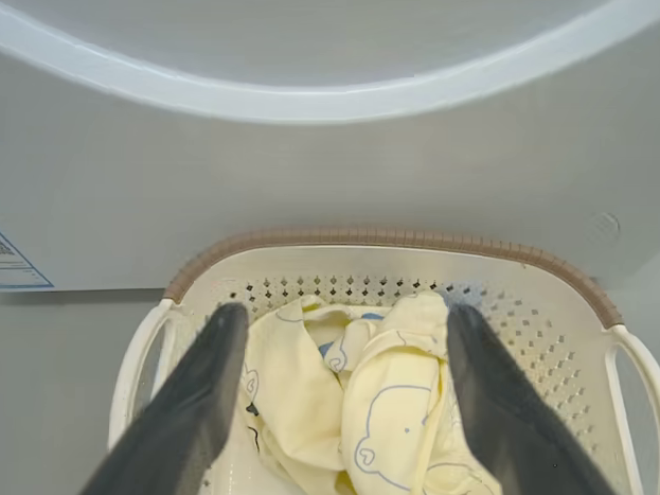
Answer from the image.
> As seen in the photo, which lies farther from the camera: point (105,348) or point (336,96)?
point (105,348)
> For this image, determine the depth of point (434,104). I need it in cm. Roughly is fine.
28 cm
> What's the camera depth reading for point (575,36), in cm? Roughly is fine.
25 cm
